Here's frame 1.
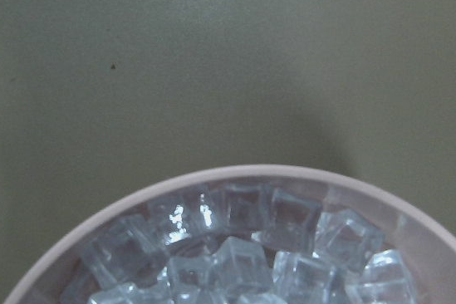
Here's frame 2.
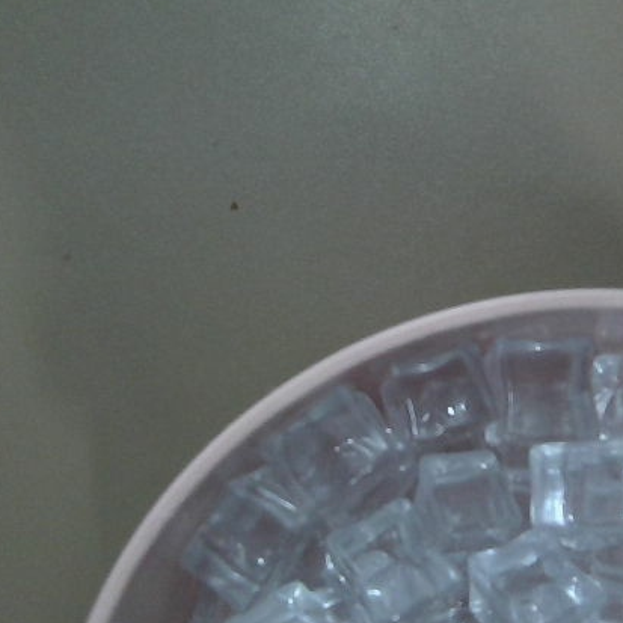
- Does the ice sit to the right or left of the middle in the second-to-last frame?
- Right
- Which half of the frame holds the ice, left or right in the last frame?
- Right
